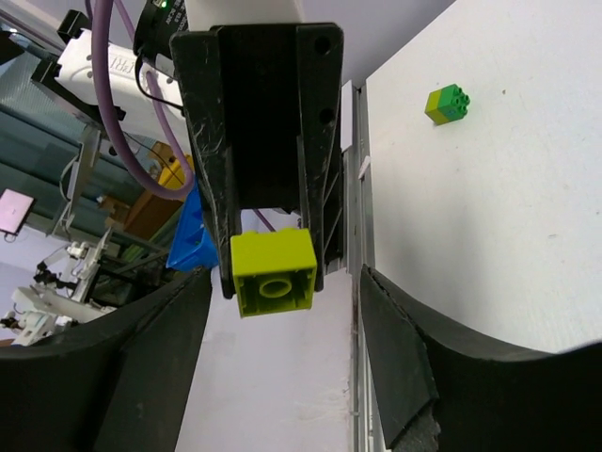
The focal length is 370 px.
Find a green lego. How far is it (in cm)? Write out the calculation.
Pixel: (275, 264)
Edges: (234, 276), (316, 265)
Apparent size = sqrt((316 - 234)^2 + (276 - 265)^2) = 83 px
Actual size: about 3.1 cm
Distance = focal length * actual size / apparent size = 370 * 3.1 / 83 = 13.8 cm
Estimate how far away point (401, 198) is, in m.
0.500
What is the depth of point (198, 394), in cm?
72.2
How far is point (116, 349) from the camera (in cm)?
7.4
